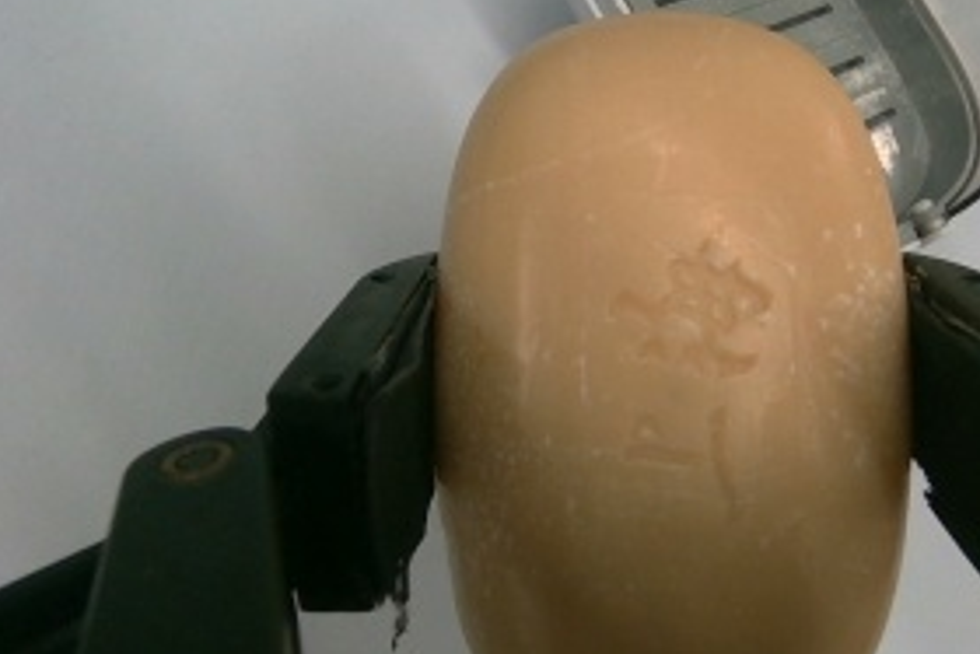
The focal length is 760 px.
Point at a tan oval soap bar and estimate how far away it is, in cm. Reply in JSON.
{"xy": [673, 344], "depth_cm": 7.6}
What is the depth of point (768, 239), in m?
0.079
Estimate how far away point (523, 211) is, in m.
0.081
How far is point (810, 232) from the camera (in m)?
0.081
